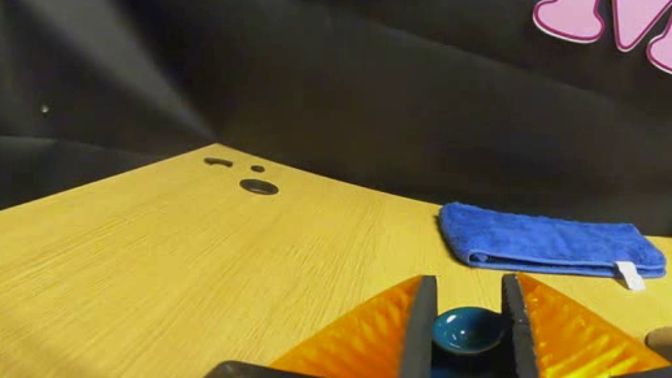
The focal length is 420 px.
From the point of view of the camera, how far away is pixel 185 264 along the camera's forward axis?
0.345m

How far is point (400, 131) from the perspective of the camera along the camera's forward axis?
64.5 centimetres

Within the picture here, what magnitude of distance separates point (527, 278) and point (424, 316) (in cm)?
4.4

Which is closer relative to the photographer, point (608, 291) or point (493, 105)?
point (608, 291)

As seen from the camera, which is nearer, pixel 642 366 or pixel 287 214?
pixel 642 366

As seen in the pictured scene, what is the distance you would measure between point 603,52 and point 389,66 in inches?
13.37

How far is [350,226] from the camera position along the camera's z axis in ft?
1.753

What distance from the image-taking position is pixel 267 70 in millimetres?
633

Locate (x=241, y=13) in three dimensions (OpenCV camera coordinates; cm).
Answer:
(-16.2, -28.4, 58.4)

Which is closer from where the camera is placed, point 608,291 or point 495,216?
point 608,291

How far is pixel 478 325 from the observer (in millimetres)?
124

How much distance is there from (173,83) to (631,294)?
2.450ft

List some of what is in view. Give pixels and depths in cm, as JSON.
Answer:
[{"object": "folded blue towel", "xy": [541, 239], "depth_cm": 51.1}, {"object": "dark teal ceramic lid", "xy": [469, 330], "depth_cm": 12.3}, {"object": "broad counter", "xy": [157, 261], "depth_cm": 33.3}]

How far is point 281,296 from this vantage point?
0.338m

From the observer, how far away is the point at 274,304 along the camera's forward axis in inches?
12.81

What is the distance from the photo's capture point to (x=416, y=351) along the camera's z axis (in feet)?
0.336

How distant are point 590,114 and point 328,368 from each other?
646mm

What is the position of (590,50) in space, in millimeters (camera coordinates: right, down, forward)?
(381, -232, 517)
